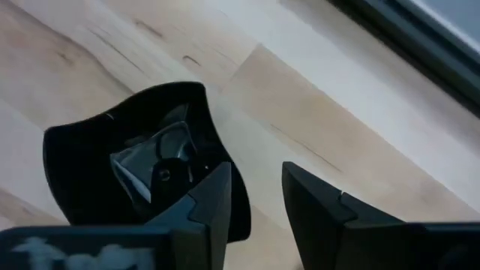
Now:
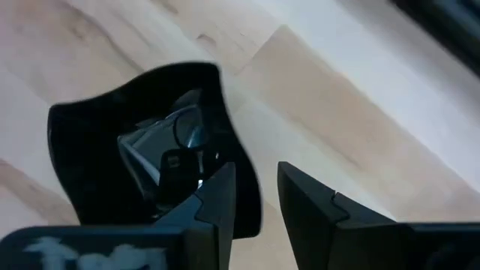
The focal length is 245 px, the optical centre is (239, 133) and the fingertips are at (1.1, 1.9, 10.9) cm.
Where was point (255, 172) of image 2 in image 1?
[243, 180]
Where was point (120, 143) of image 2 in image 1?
[112, 161]
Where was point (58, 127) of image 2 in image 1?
[54, 148]
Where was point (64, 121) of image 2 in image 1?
[59, 142]
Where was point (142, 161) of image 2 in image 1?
[132, 178]
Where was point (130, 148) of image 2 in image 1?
[120, 165]
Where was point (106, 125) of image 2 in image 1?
[99, 144]
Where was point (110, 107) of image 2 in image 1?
[103, 126]
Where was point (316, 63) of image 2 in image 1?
[292, 78]
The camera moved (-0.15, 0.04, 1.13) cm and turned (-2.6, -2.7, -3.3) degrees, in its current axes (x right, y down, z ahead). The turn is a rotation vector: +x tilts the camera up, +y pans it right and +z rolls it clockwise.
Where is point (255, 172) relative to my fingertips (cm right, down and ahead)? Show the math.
In image 1: (243, 180)
Lens distortion: small
With the camera's turn undone = (243, 180) rotated by (2.6, 2.7, 3.3) degrees = (252, 169)
Shift in x = 252 - 255 = -3 px, too small to triangulate
Depth by eye ≈ 12.2 cm
Right of the camera = (x - centre x) · depth / focal length = (255 - 239) · 12.2 / 245 = 0.8 cm
Down from the camera = (y - centre y) · depth / focal length = (172 - 133) · 12.2 / 245 = 1.9 cm
Offset = (right, down, depth) - fingertips = (0.8, 1.9, 12.2) - (1.1, 1.9, 10.9) = (-0.3, 0.0, 1.3) cm
Between the fingers? maybe
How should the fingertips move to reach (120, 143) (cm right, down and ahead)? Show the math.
In image 1: (112, 161)
Lens distortion: small
With the camera's turn undone = (112, 161) rotated by (2.6, 2.7, 3.3) degrees = (126, 142)
Shift in x = 126 - 120 = 6 px, too small to triangulate
Depth by eye ≈ 11.7 cm
Right of the camera = (x - centre x) · depth / focal length = (120 - 239) · 11.7 / 245 = -5.7 cm
Down from the camera = (y - centre y) · depth / focal length = (143 - 133) · 11.7 / 245 = 0.5 cm
Offset = (right, down, depth) - fingertips = (-5.7, 0.5, 11.7) - (1.1, 1.9, 10.9) = (-6.8, -1.4, 0.8) cm
Between the fingers? no
